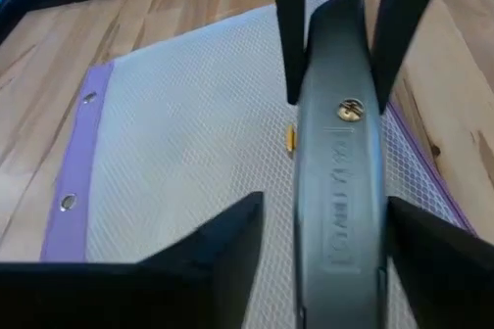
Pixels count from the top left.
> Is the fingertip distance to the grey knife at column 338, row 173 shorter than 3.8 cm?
yes
